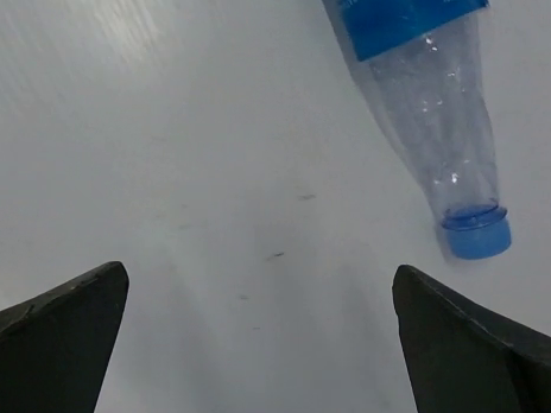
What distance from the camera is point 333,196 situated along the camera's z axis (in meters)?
0.258

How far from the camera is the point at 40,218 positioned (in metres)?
0.231

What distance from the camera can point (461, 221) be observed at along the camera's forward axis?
0.821 ft

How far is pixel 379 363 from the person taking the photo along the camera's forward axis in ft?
0.924

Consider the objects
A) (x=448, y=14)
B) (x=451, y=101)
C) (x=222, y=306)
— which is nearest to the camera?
(x=448, y=14)

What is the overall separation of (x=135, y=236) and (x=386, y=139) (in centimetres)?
14.5

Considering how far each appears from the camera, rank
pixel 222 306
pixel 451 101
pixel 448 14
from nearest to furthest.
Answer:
pixel 448 14 < pixel 451 101 < pixel 222 306

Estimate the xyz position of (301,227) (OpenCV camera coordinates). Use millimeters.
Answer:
(14, 11, 257)

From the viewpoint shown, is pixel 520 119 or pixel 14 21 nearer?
pixel 14 21

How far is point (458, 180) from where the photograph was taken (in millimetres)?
264

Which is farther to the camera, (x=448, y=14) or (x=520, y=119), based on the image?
(x=520, y=119)

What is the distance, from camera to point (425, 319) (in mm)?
116

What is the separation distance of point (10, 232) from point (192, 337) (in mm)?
108

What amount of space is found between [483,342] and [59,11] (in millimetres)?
224

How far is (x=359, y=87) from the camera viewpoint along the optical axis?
0.820 feet

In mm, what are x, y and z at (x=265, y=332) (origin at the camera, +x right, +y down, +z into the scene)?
(-6, 72, 264)

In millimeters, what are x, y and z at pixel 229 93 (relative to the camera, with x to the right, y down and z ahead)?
(-23, -58, 238)

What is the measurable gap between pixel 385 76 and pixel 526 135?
0.355 feet

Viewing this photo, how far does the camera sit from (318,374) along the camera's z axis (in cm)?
27.5

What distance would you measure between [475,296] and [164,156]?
0.204m

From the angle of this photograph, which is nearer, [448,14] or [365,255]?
[448,14]

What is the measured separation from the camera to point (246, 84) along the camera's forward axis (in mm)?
239

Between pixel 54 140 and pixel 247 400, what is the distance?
0.177m
